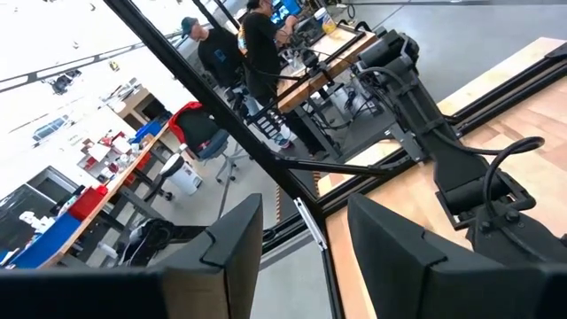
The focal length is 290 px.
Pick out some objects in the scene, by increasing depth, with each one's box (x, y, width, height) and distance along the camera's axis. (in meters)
wooden workbench: [319, 38, 248, 281], 0.522 m
black metal frame: [105, 0, 462, 318], 0.670 m
wooden workbench: [277, 27, 100, 86], 2.317 m
white bucket: [314, 7, 23, 27], 2.603 m
blue plastic bin: [11, 213, 70, 55], 2.844 m
red plastic bin: [67, 187, 37, 35], 3.273 m
wooden workbench: [40, 125, 128, 143], 3.726 m
red and black chair: [168, 102, 80, 81], 3.859 m
white trash bin: [159, 153, 43, 42], 4.521 m
blue plastic bin: [132, 121, 30, 23], 5.219 m

